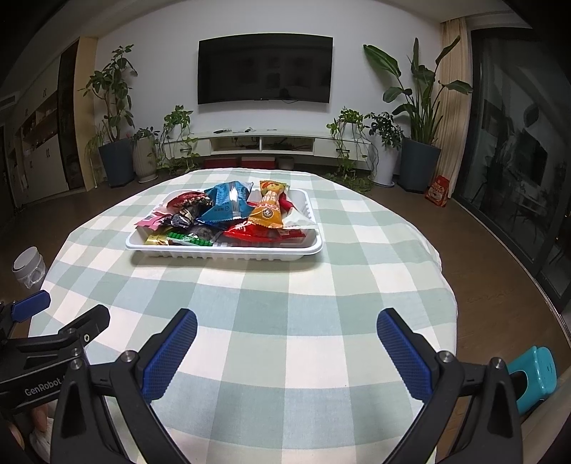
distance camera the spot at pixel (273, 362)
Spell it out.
Seventeen centimetres
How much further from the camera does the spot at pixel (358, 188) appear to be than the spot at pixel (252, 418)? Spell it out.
One hundred seventy-five centimetres
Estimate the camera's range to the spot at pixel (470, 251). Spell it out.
One hundred twenty centimetres
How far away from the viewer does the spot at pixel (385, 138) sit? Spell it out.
One hundred seventy-six centimetres
